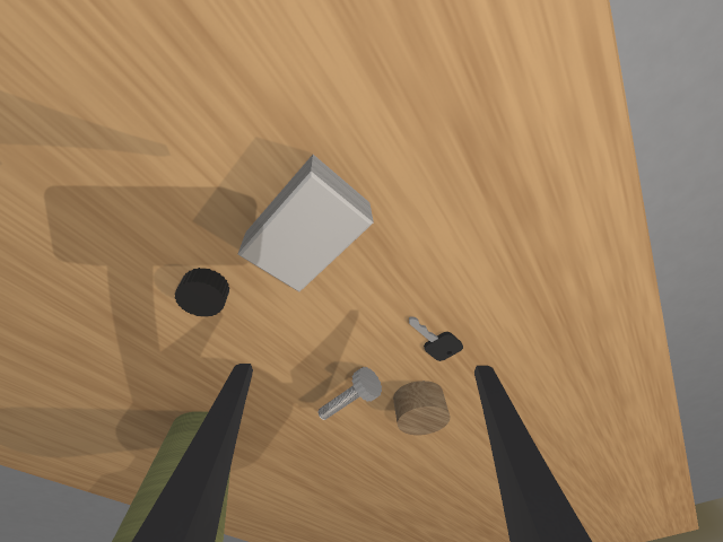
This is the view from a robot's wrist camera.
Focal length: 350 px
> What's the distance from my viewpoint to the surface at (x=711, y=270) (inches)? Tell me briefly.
About 54.3 in.
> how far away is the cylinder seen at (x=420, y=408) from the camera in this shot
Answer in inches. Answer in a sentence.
The cylinder seen at (x=420, y=408) sits about 10.5 in away.
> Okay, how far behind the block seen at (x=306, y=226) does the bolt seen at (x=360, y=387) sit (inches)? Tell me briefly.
Something like 3.4 in.
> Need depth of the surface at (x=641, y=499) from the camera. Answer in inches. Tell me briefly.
Maybe 19.3 in.
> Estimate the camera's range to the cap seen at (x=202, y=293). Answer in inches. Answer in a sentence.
Its depth is about 7.8 in.
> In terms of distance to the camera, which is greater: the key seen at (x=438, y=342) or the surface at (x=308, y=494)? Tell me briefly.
The surface at (x=308, y=494), I'd say.
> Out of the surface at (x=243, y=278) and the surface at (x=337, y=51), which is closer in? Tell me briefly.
the surface at (x=337, y=51)
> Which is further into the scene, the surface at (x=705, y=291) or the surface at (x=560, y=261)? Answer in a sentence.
It would be the surface at (x=705, y=291).
